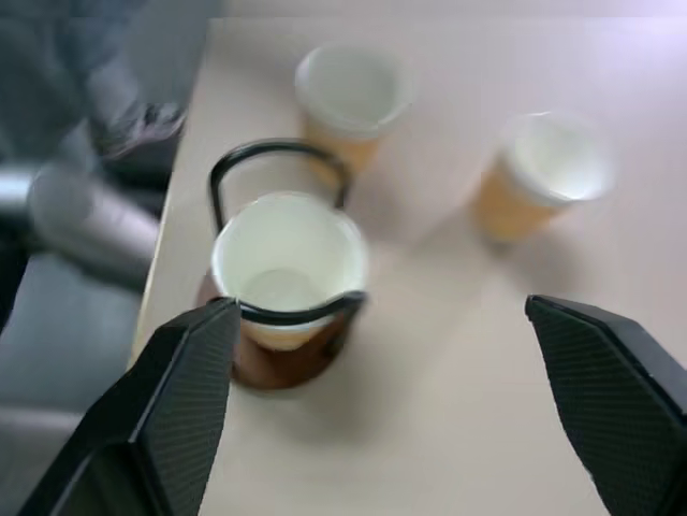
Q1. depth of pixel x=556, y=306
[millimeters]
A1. Looking through the camera, pixel x=556, y=306 is about 94mm away.

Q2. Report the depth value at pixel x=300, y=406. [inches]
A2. In this image, the depth of pixel x=300, y=406 is roughly 11in.

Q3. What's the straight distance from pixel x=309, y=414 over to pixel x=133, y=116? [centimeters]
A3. The 3D distance between pixel x=309, y=414 and pixel x=133, y=116 comes to 106cm.

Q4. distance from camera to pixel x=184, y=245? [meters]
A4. The estimated depth of pixel x=184, y=245 from the camera is 0.30m.

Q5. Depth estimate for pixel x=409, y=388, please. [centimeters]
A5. Pixel x=409, y=388 is at a depth of 29cm.

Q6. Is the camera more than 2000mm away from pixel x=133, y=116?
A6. No.

